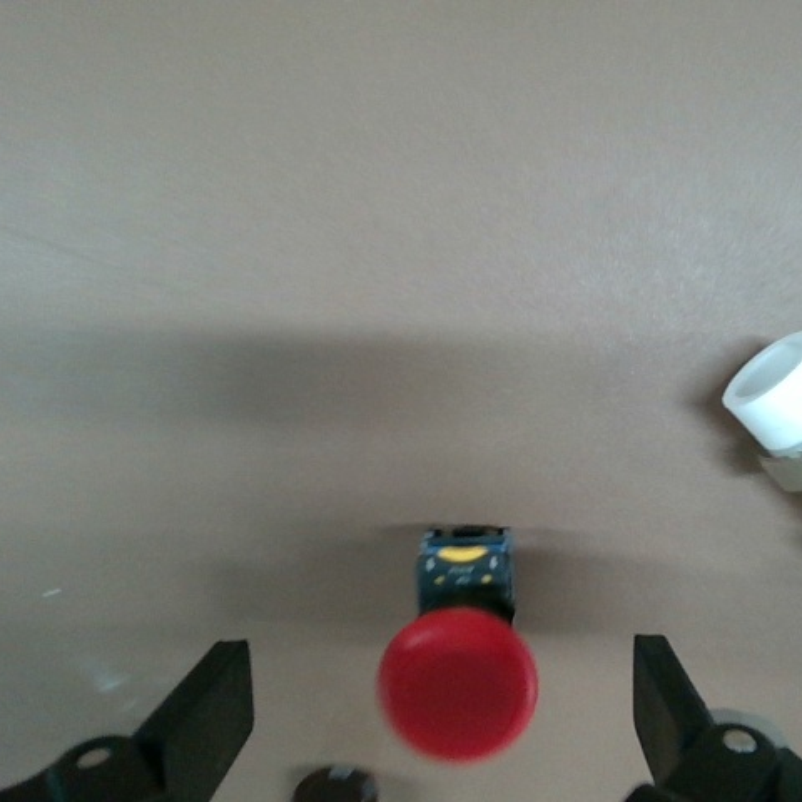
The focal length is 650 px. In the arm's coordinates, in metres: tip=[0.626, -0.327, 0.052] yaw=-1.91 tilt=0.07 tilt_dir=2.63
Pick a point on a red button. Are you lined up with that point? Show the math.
Red button: at (460, 682)
Going straight down, the gripper lands at: (445, 653)
Gap right in the image ≈ 0.004 m
Gap up in the image ≈ 0.000 m
Image right, in the arm's axes = (cos(yaw), sin(yaw)) = (cos(-1.91), sin(-1.91)) = (-0.333, -0.943)
Image up, in the arm's axes = (-sin(yaw), cos(yaw)) = (0.943, -0.333)
Move = gap right · image right + gap up · image up = 0.004 · (-0.333, -0.943) + 0.000 · (0.943, -0.333) = (-0.001, -0.004) m
Goal = tip + move = (0.626, -0.327) + (-0.001, -0.004) = (0.625, -0.331) m
Distance to move = √((-0.001)² + (-0.004)²) = 0.004 m
Lined up (within 0.02 m)? 0.004 < 0.02, so yes
